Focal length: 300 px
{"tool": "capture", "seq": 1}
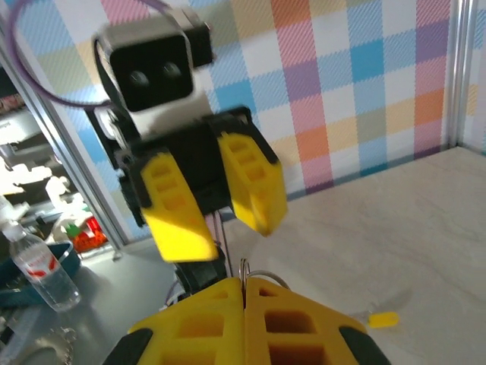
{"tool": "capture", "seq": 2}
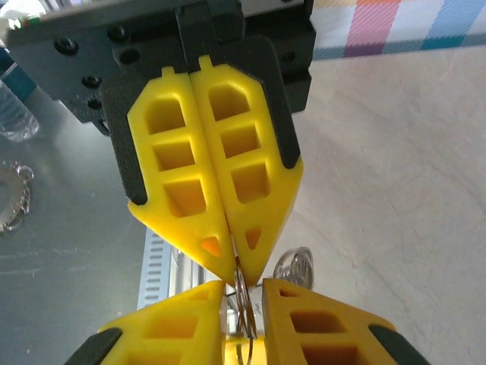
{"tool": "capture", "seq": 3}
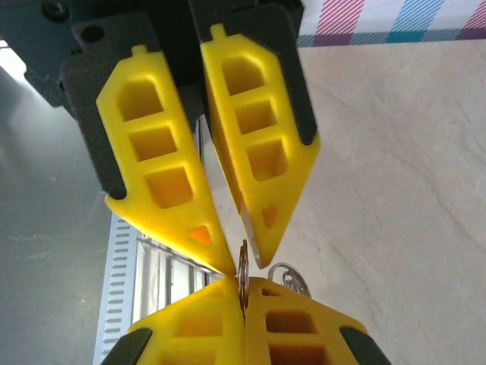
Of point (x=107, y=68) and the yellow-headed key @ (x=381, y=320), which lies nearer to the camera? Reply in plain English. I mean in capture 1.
From the camera's viewpoint, the closer of point (x=107, y=68) and the yellow-headed key @ (x=381, y=320) is point (x=107, y=68).

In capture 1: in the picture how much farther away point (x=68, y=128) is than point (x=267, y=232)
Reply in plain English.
Seen from the camera, point (x=68, y=128) lies further off than point (x=267, y=232) by about 555 mm.

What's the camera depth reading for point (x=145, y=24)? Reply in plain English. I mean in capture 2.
Point (x=145, y=24) has a depth from the camera of 92 mm.

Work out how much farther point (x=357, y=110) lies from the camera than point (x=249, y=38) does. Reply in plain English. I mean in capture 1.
Point (x=357, y=110) is farther from the camera than point (x=249, y=38) by 126 mm.

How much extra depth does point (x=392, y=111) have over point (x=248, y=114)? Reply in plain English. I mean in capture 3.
Taking point (x=248, y=114) as the reference, point (x=392, y=111) is farther away by 453 mm.

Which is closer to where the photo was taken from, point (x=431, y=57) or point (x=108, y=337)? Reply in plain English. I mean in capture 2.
Comparing how far point (x=431, y=57) and point (x=108, y=337) are from the camera, the nearer is point (x=108, y=337).

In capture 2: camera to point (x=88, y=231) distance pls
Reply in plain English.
From where the picture was taken, point (x=88, y=231) is about 446 mm away.

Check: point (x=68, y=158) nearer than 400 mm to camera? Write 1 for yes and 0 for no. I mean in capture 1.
0

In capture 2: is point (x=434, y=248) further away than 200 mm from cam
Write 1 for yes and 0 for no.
1

